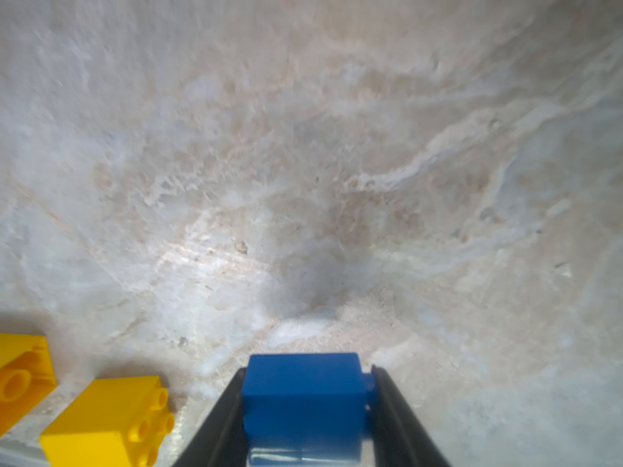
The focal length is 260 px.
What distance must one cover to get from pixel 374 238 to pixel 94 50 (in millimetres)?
138

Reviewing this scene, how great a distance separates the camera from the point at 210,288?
131mm

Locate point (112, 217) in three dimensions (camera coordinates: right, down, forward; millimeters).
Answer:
(-93, -7, 123)

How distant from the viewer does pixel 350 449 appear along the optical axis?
0.083m

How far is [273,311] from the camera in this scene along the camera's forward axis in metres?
0.133

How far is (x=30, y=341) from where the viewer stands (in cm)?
13.5

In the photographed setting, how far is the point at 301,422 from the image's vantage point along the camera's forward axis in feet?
0.265

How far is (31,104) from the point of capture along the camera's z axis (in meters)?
0.111

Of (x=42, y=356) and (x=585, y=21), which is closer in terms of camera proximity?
(x=585, y=21)

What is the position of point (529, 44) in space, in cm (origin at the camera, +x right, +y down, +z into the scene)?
(8.5, -6.9, 10.1)

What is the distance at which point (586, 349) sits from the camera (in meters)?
0.134

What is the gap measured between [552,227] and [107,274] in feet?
0.697

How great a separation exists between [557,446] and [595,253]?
4.34 inches

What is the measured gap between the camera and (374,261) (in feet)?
0.411

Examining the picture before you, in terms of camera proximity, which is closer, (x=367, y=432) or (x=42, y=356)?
(x=367, y=432)

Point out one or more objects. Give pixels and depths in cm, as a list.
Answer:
- blue brick (304, 388): 8.1 cm

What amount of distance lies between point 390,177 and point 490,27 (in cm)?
6.3
